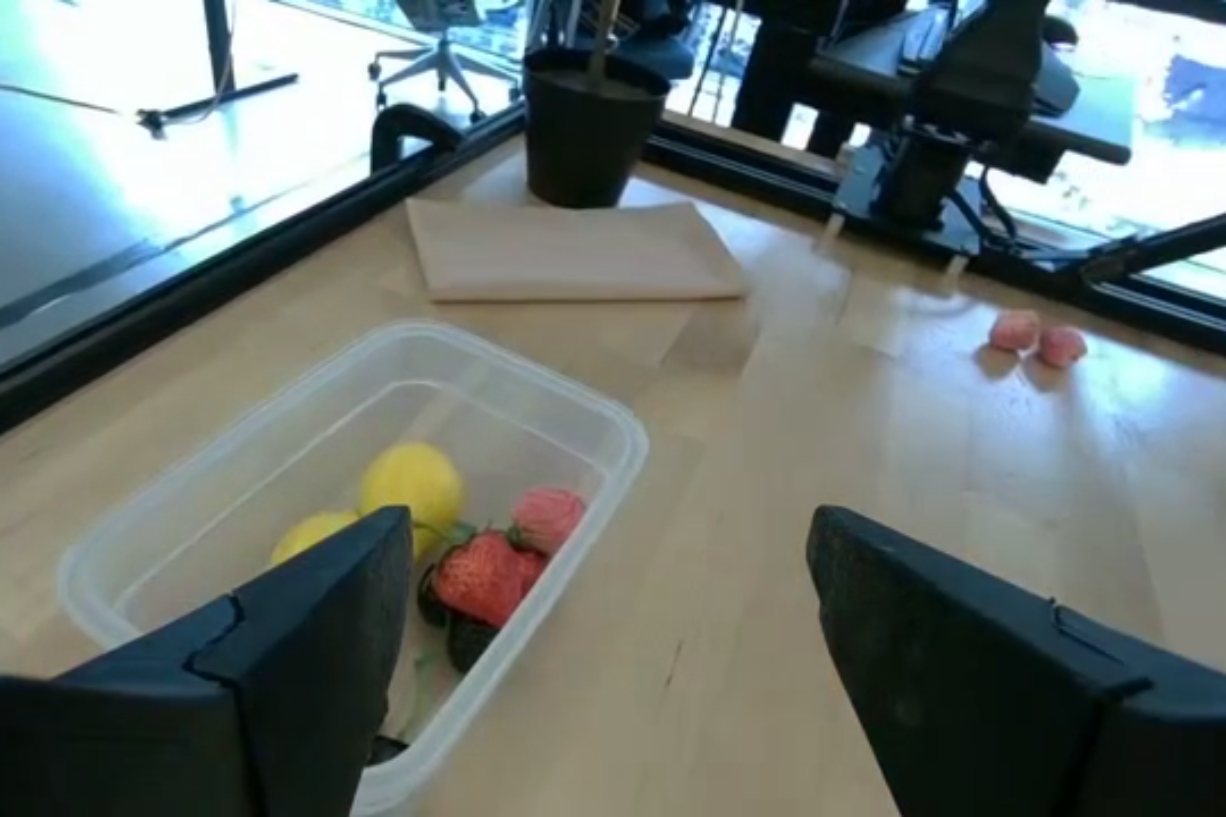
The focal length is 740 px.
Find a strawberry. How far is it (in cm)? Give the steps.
Pixel: (552, 507)
Endpoints: (536, 548), (556, 488)
Apparent span = √((556 − 536)² + (548 − 488)²) = 63 px
Physical span ≈ 2.4 cm
Distance from the camera = focal length × physical span ÷ apparent span = 740 × 2.4 ÷ 63 = 28.2 cm
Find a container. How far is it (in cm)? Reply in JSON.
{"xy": [421, 384], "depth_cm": 31.0}
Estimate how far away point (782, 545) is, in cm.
35.9
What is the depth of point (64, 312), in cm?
163.0
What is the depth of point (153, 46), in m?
2.857
